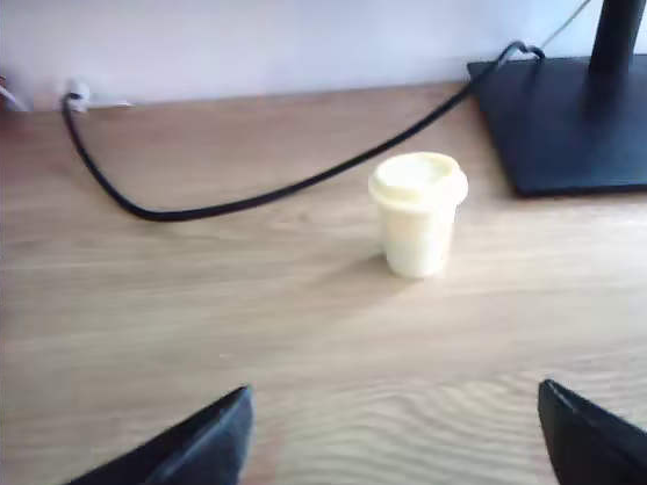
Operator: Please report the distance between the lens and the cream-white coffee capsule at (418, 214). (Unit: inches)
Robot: Around 7.3 in.
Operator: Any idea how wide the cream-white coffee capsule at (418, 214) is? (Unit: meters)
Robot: Looks like 0.030 m.
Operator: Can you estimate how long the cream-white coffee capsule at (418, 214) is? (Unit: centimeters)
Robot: 5.0 cm.
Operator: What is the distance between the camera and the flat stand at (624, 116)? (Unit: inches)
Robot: 11.9 in, roughly.
